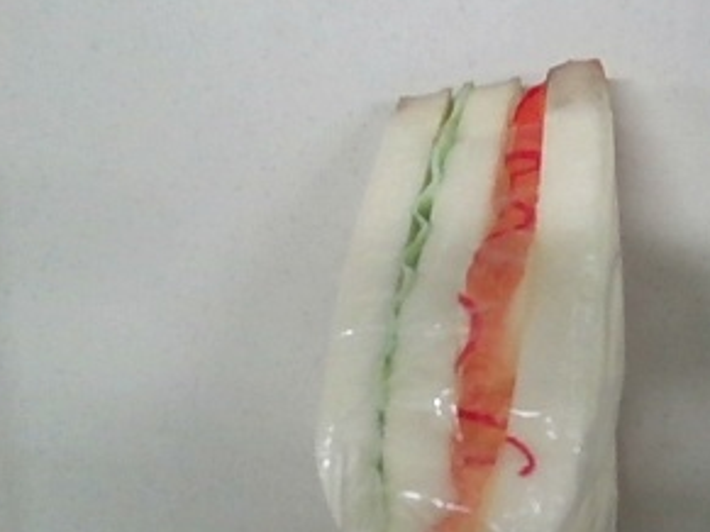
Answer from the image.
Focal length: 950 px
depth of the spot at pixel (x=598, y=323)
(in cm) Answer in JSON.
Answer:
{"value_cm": 14.9}
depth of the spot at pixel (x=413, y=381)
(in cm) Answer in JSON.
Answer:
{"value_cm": 14.8}
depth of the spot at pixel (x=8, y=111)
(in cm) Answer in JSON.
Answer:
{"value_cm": 24.6}
